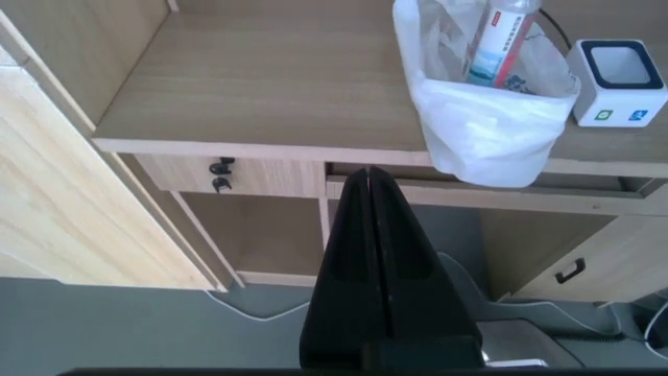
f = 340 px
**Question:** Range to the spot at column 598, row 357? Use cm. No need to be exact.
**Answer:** 95 cm

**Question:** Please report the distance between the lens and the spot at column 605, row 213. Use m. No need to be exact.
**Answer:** 0.57 m

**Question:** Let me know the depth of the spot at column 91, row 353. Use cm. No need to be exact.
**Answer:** 99 cm

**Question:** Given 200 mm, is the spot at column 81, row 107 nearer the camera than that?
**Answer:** No

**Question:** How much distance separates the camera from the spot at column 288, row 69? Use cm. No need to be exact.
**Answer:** 56 cm

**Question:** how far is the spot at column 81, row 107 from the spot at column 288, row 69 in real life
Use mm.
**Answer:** 292 mm

